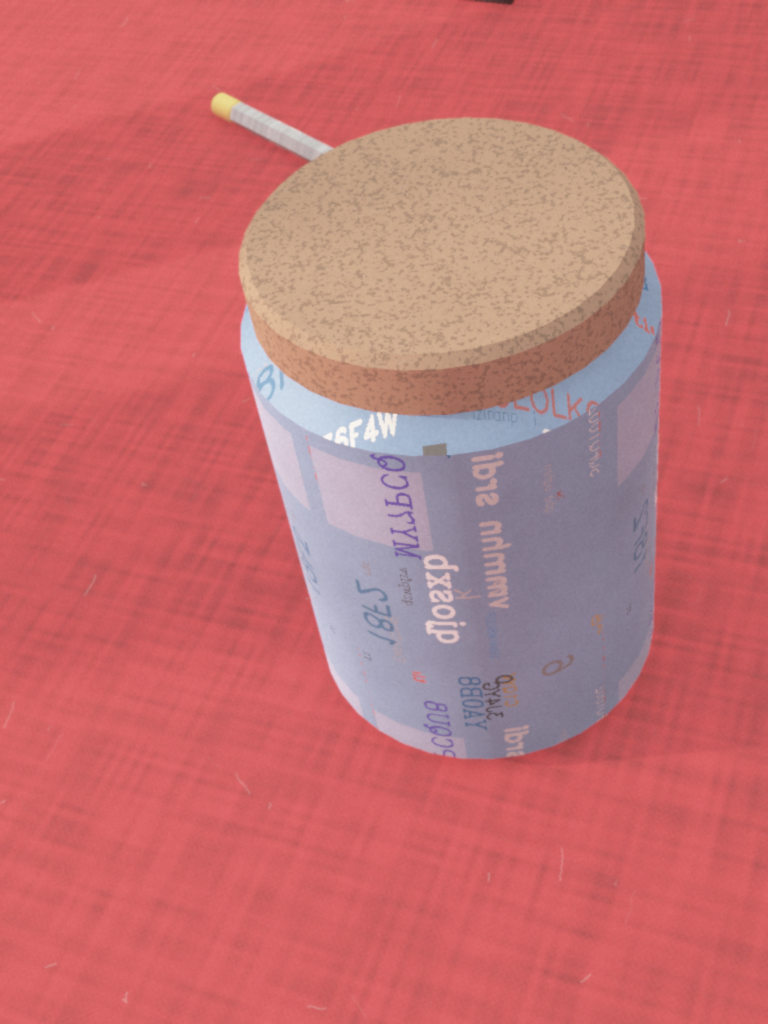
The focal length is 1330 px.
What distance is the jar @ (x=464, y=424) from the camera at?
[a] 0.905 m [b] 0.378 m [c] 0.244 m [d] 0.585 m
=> [c]
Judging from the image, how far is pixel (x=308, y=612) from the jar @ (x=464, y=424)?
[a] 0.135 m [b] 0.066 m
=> [a]
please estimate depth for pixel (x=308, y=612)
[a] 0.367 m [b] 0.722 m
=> [a]
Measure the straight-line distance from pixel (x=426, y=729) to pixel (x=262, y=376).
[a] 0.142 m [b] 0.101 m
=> [b]
